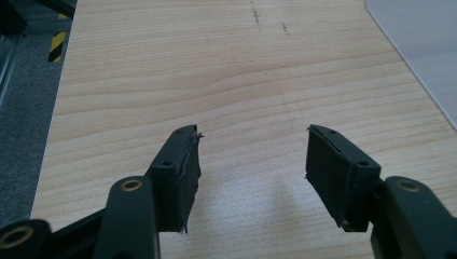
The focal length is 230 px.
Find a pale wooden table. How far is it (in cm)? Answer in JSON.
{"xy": [226, 70], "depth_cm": 16.7}
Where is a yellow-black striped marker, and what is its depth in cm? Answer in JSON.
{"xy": [57, 45], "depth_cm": 89.6}
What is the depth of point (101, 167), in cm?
13.0
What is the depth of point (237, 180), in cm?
12.8
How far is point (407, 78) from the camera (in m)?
0.17
